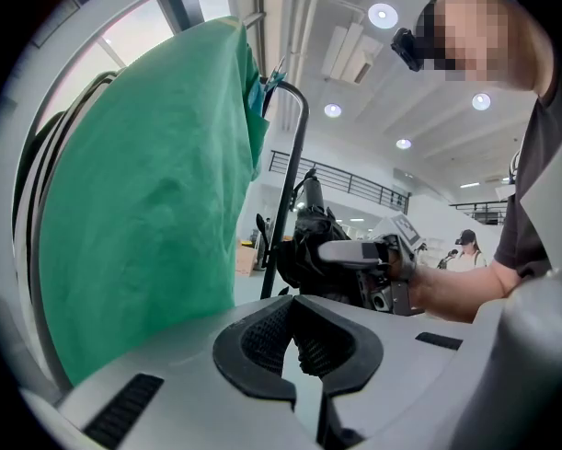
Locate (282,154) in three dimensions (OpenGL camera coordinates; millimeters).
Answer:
(46, 2641, -4852)

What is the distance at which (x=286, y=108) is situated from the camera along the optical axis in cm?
367.9

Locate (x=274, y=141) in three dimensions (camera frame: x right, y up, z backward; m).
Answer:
(-0.277, 3.210, -4.871)

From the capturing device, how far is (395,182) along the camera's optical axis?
473.1 centimetres

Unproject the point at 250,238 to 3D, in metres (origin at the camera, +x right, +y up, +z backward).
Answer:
(-0.835, -0.377, -3.766)

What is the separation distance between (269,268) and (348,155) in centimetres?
591.4

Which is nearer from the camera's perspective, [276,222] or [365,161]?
[276,222]

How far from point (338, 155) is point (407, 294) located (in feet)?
19.013

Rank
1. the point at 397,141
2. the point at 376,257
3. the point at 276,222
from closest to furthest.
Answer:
the point at 376,257 → the point at 276,222 → the point at 397,141

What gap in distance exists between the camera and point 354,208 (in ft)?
15.435

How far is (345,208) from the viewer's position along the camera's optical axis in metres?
4.844

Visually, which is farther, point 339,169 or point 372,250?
point 339,169

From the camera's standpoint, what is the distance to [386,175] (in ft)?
15.538

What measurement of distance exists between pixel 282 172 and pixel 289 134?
1.628 metres

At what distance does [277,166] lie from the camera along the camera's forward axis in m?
4.869

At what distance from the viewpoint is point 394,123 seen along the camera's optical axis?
3633 millimetres

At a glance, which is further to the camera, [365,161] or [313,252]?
[365,161]

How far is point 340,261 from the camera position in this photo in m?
0.141

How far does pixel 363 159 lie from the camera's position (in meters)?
4.758

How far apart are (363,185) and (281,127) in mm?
3891

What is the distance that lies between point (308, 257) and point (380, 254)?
0.327 ft

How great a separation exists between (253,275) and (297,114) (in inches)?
197.87

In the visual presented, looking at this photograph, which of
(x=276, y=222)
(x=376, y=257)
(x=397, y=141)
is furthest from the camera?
(x=397, y=141)
